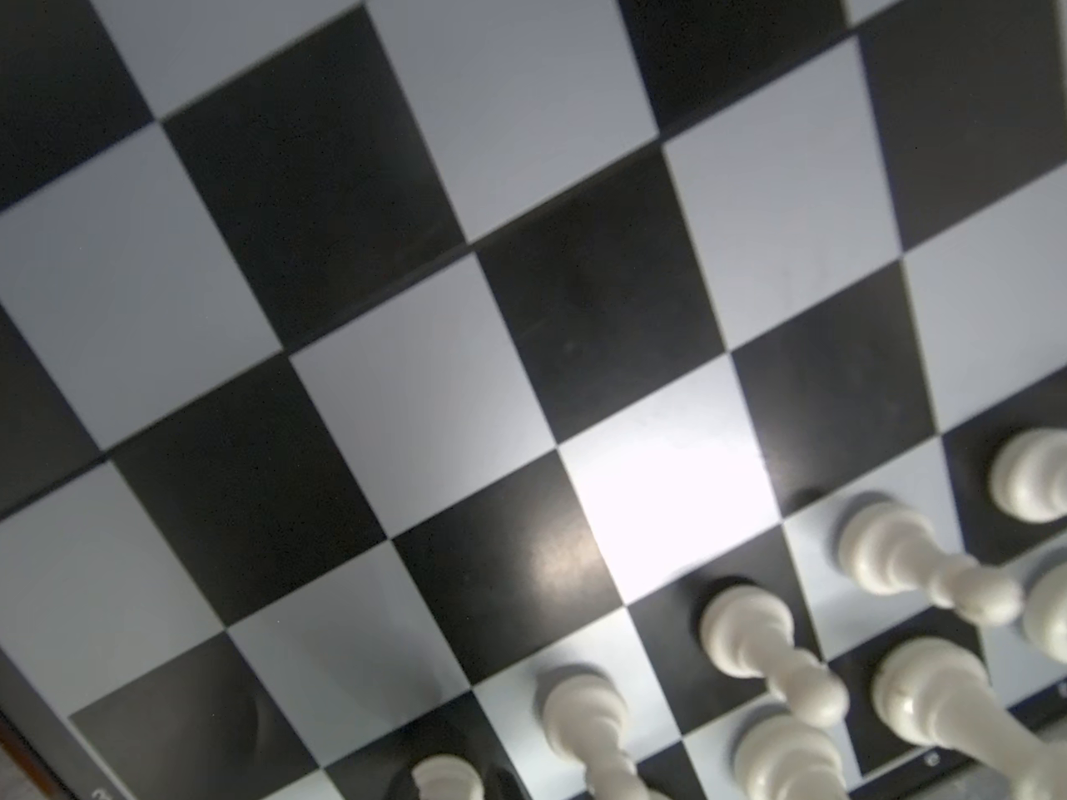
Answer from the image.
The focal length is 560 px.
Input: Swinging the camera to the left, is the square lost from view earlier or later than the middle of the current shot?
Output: later
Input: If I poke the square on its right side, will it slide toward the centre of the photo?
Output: no
